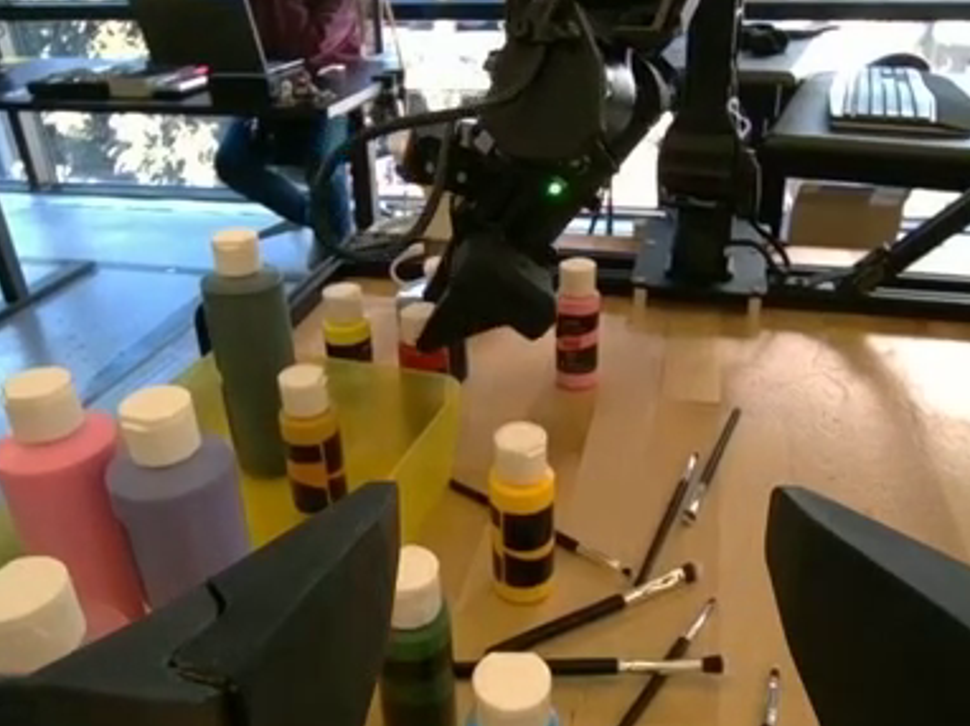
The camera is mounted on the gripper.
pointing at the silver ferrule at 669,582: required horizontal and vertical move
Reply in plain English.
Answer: 80 millimetres to the right and 208 millimetres down, then it's aligned.
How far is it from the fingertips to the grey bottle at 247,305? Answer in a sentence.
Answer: I estimate 422 millimetres.
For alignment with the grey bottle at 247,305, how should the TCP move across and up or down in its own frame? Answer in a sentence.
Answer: The in-plane displacement from the gripper axis to the grey bottle at 247,305 amounts to 167 millimetres to the left and 73 millimetres down.
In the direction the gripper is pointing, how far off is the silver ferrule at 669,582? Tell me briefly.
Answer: Looks like 294 millimetres.
